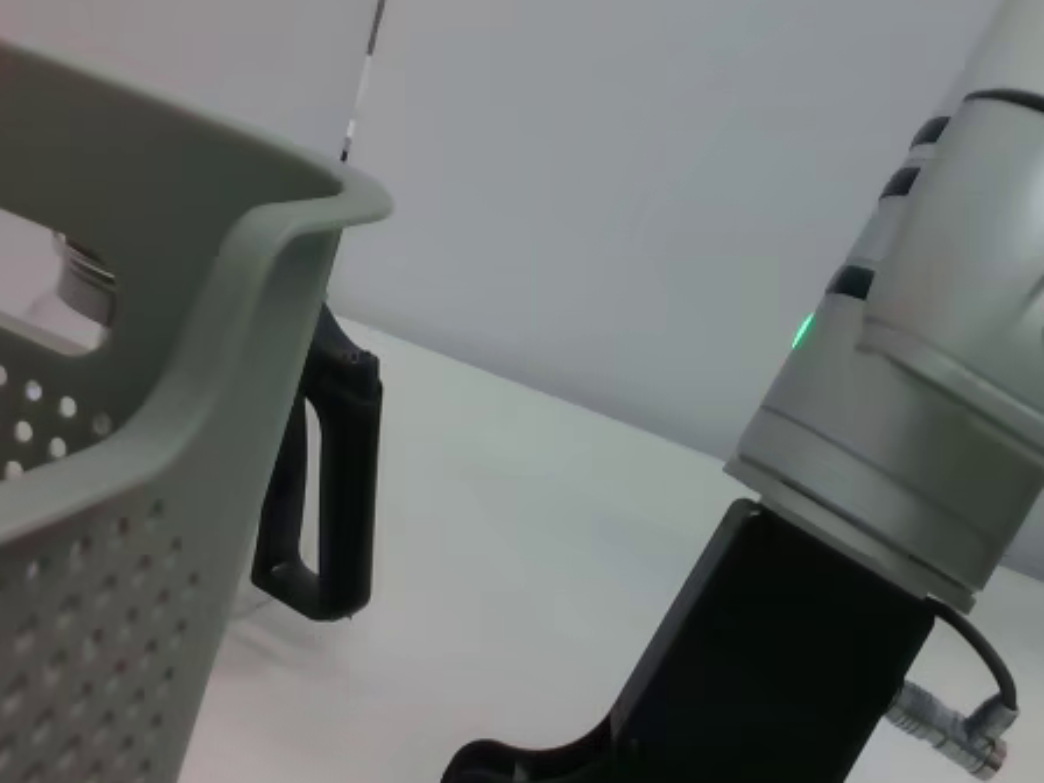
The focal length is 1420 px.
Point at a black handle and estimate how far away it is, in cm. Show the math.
Pixel: (343, 374)
Edges: (305, 615), (351, 341)
Size in pixels = sqrt((351 - 305)**2 + (615 - 341)**2) = 278 px
Physical size ~ 9.4 cm
Depth = focal length * physical size / size in pixels = 1420 * 9.4 / 278 = 48.0 cm
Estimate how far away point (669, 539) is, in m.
0.697
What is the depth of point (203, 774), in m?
0.409
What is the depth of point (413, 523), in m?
0.620
